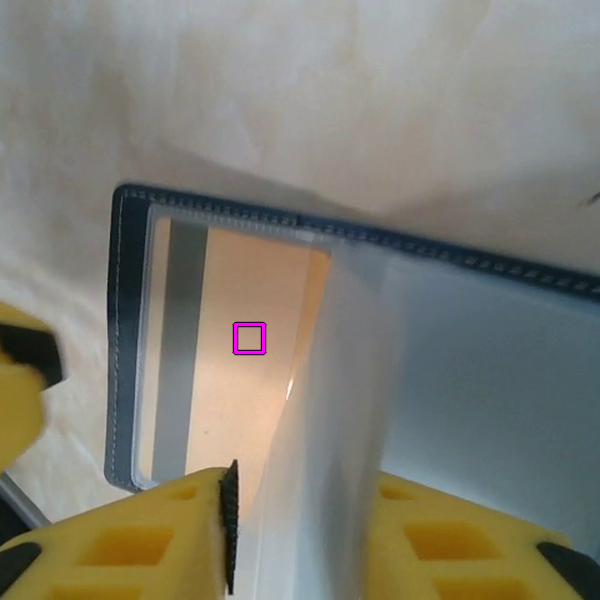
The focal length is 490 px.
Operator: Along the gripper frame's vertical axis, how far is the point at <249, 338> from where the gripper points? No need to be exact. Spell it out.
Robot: up by five millimetres
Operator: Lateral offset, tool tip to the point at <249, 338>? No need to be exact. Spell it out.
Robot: left by eleven millimetres
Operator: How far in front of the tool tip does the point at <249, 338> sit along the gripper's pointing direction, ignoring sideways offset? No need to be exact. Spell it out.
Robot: fifty millimetres
